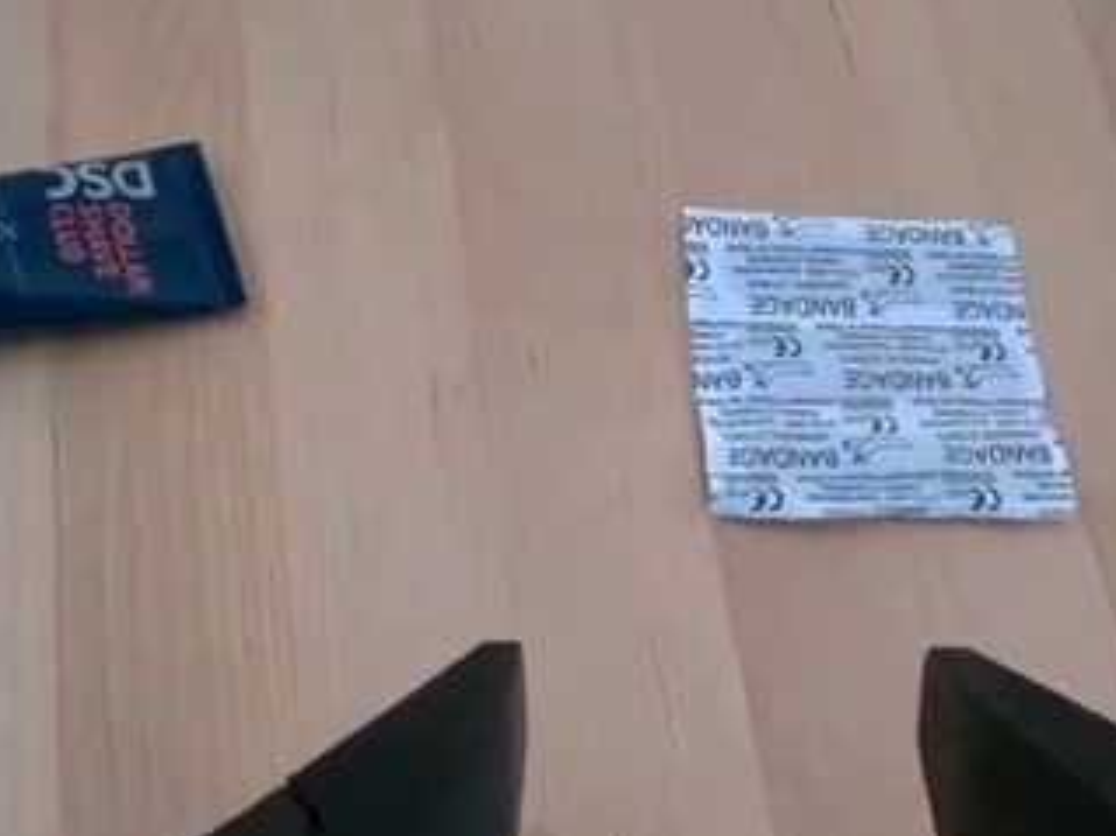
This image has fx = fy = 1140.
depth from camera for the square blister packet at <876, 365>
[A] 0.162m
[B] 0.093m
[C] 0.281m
[C] 0.281m

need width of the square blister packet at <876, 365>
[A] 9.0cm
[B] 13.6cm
[A] 9.0cm

